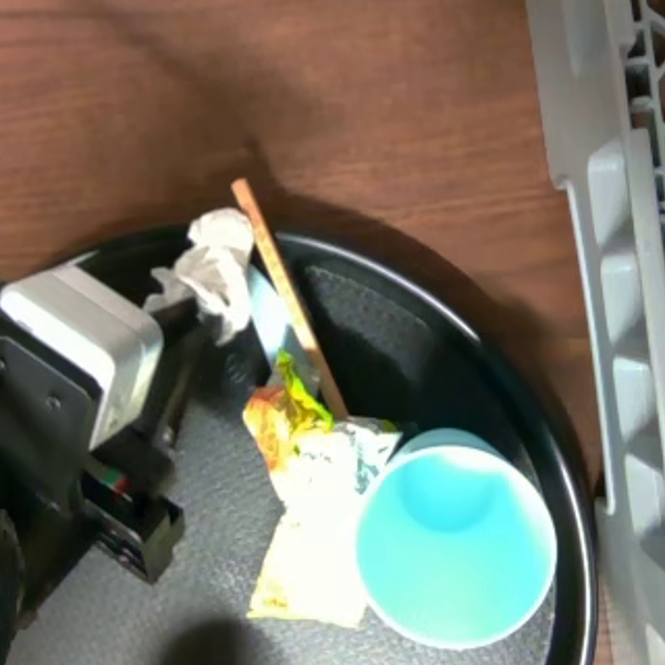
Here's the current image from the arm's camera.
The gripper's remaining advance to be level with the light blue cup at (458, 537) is 17 centimetres.
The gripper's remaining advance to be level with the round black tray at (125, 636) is 18 centimetres.
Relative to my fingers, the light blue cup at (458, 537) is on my right.
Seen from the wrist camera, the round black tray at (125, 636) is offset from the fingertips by 13 centimetres left.
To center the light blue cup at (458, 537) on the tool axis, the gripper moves 4 centimetres right and 15 centimetres down.
